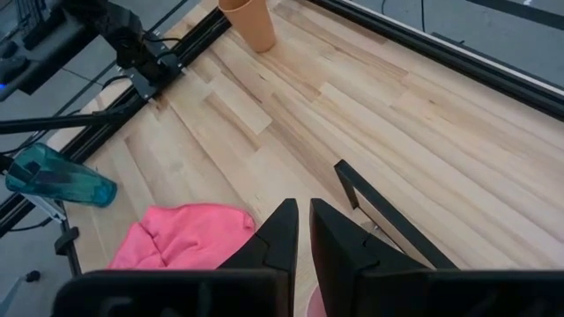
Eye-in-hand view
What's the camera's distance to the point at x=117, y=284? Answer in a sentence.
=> From where the picture was taken, the point at x=117, y=284 is about 3.6 cm away.
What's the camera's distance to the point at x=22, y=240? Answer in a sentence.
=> Along the camera's viewing axis, the point at x=22, y=240 is 187.6 cm out.
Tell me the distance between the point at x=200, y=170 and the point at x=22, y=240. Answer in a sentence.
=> As the crow flies, the point at x=200, y=170 to the point at x=22, y=240 is 209.8 cm.
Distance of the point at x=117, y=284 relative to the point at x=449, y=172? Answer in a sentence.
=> The direct distance between the point at x=449, y=172 and the point at x=117, y=284 works out to 43.7 cm.
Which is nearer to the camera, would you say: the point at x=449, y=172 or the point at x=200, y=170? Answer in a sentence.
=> In this photo, of the point at x=449, y=172 and the point at x=200, y=170, the one closer to the camera is the point at x=449, y=172.
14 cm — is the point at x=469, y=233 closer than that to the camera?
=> No.
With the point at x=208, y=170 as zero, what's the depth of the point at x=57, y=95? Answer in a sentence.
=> The depth offset of the point at x=57, y=95 relative to the point at x=208, y=170 is 181.8 cm.
